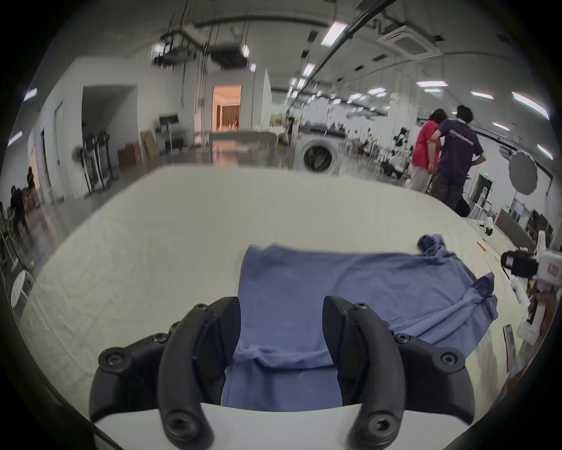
In the real scene, pixel (156, 232) and pixel (259, 139) are separated by 160.6 cm, point to point.
Ranking pixel (259, 139) and pixel (314, 295) by depth, the farther comes out as pixel (259, 139).
The distance between the camera and pixel (244, 106) comes out to 518.5 cm.
Looking through the camera, pixel (312, 282) is about 27.5 cm away.
Out of pixel (225, 127) and pixel (156, 232), the one further from the camera is pixel (225, 127).
